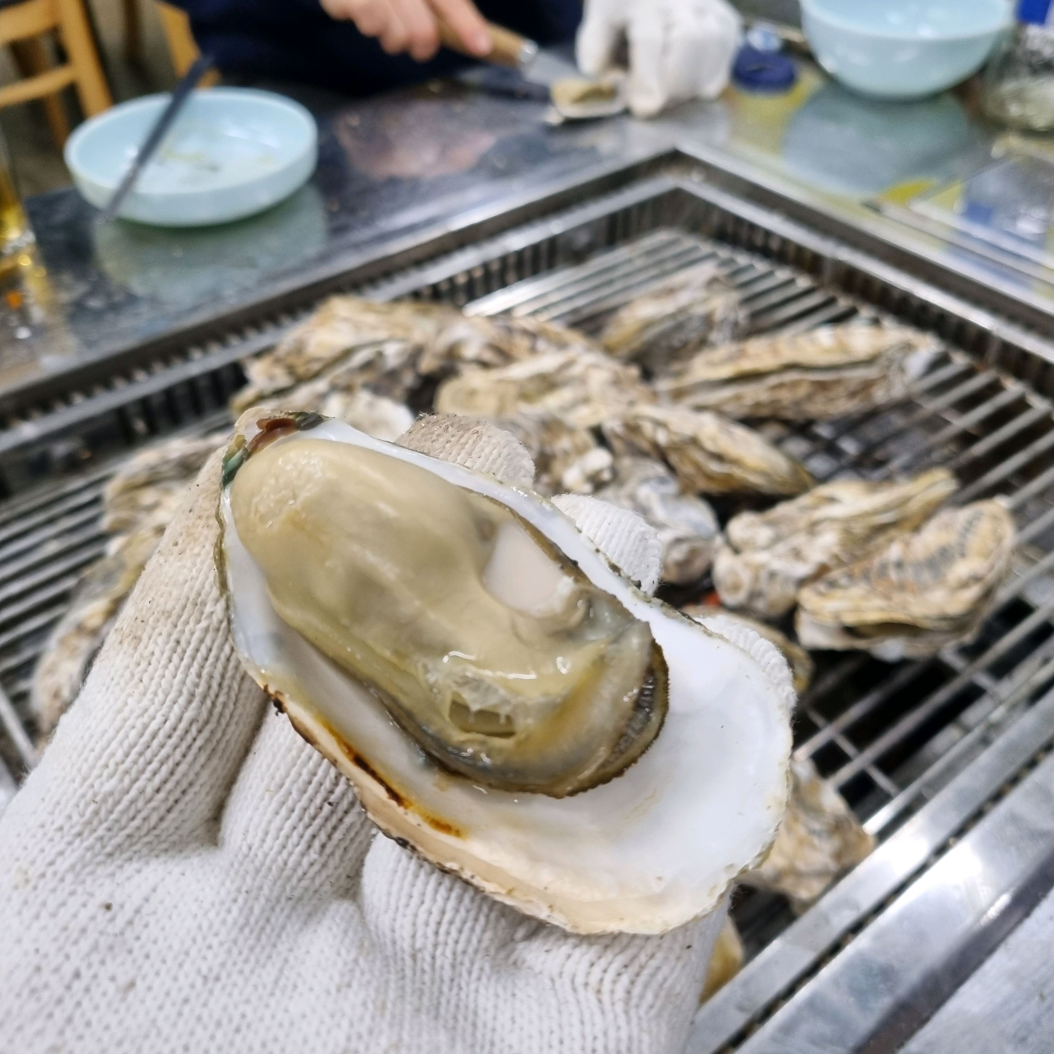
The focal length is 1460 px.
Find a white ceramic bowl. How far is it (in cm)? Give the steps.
Pixel: (198, 157)
Endpoints: (70, 168), (316, 144)
Size in the image = √((316 - 70)² + (168 - 144)²) = 247 px
Actual size ≈ 16.0 cm
Depth = focal length · actual size / size in the image = 1460 · 16.0 / 247 = 94.6 cm
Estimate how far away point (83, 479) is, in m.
0.757
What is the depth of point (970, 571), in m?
0.620
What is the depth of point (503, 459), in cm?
51.9
